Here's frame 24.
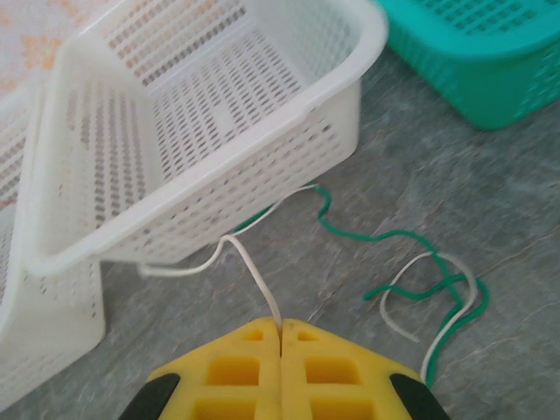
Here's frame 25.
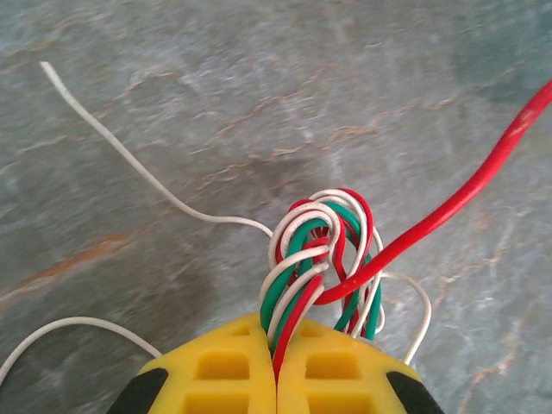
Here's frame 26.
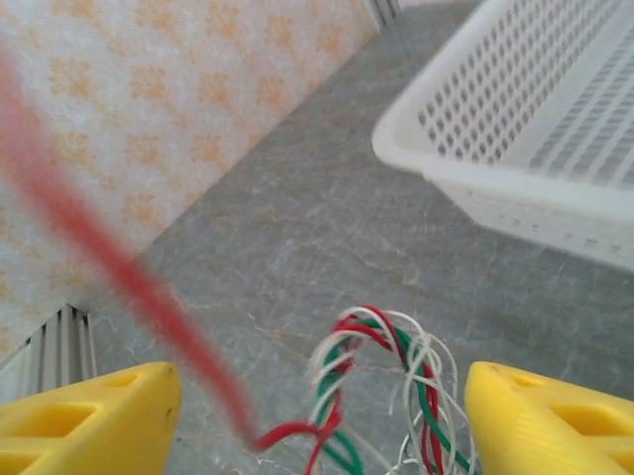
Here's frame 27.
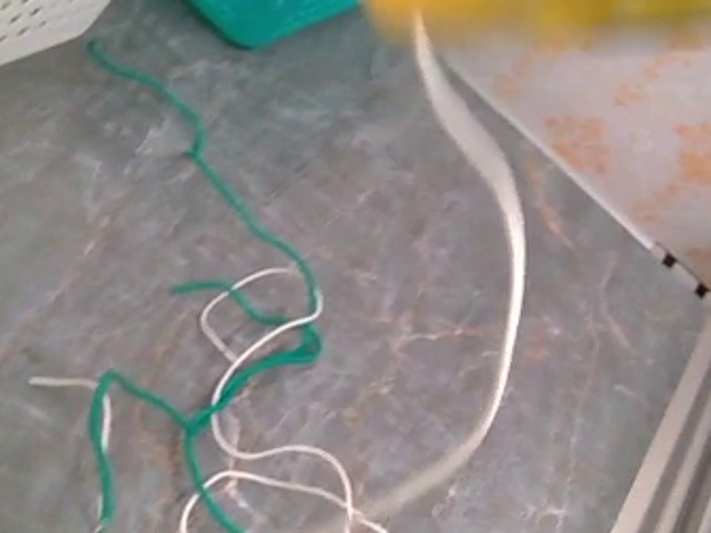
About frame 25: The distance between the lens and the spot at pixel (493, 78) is 19.6 centimeters.
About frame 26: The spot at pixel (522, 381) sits 7.9 centimeters from the camera.
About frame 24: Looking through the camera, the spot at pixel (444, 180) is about 23.2 centimeters away.
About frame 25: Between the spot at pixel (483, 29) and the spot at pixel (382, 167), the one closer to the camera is the spot at pixel (382, 167).
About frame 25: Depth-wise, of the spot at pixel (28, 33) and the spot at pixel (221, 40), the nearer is the spot at pixel (28, 33).
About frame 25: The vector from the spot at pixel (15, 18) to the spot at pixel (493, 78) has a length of 22.5 centimeters.
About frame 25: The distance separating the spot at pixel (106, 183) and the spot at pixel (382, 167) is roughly 11.2 centimeters.
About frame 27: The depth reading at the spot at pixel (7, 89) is 37.0 centimeters.
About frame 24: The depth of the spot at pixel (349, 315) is 21.8 centimeters.
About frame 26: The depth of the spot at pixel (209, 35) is 56.5 centimeters.
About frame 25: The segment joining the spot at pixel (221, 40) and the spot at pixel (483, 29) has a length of 16.3 centimeters.
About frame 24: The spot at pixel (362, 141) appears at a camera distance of 27.7 centimeters.
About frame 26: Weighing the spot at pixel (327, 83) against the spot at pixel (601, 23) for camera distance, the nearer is the spot at pixel (601, 23).
